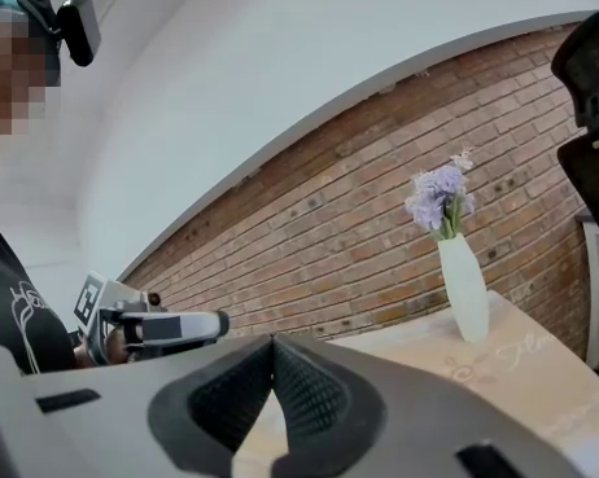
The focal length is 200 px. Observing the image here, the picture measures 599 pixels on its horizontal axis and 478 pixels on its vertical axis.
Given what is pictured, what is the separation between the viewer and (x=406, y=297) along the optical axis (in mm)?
640

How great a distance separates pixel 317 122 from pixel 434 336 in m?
0.718

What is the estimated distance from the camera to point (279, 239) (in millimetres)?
804

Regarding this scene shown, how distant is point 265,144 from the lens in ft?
2.095

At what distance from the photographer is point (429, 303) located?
2.006 ft

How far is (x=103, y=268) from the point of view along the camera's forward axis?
1369mm

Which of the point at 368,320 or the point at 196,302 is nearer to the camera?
the point at 368,320

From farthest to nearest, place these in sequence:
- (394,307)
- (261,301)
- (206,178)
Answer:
(261,301) → (206,178) → (394,307)

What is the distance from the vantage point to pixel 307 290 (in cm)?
77.5

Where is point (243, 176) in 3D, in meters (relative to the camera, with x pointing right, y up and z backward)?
(-0.232, 0.263, -0.777)

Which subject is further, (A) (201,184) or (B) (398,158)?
(A) (201,184)

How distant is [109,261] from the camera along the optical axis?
1271 millimetres

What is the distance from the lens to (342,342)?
0.562m

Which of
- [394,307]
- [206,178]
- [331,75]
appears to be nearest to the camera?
[331,75]

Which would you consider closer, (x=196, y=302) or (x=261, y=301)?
(x=261, y=301)

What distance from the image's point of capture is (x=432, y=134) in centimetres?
56.9

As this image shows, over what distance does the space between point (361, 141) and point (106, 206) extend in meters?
1.935

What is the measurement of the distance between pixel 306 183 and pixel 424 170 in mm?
419

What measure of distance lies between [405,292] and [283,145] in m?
0.678

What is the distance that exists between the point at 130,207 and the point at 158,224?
40.5 centimetres

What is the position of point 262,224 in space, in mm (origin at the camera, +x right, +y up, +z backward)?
(-158, 62, -828)

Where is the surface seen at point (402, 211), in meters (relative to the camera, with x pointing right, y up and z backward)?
(0.346, 0.090, -0.630)

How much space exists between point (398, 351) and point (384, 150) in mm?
609
